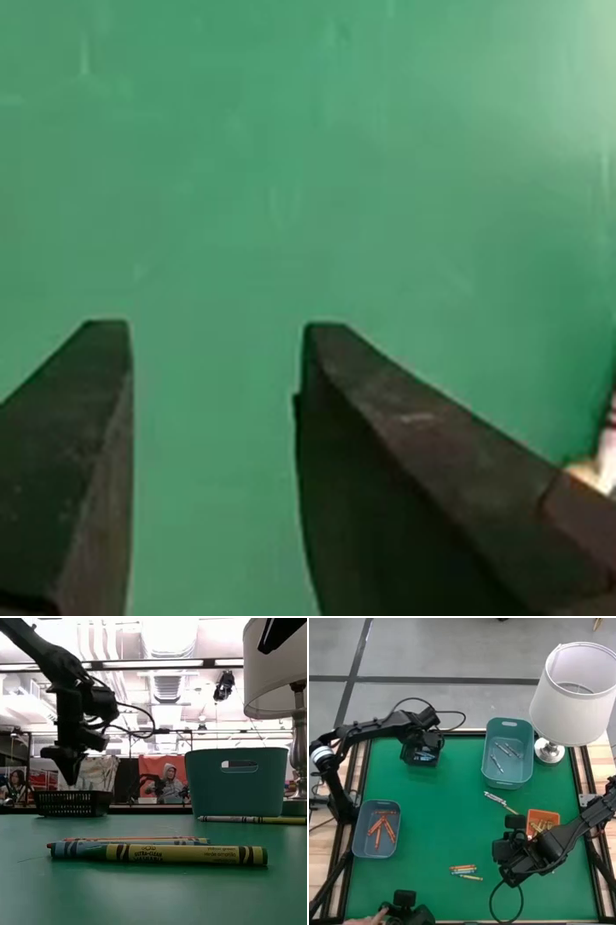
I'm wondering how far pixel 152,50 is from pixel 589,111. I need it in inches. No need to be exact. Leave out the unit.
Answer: 5
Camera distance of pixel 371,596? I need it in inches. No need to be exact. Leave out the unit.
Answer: 4
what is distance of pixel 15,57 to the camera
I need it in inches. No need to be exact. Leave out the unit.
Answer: 10
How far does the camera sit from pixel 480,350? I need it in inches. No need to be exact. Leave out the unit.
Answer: 13
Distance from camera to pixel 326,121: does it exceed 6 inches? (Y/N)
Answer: Y
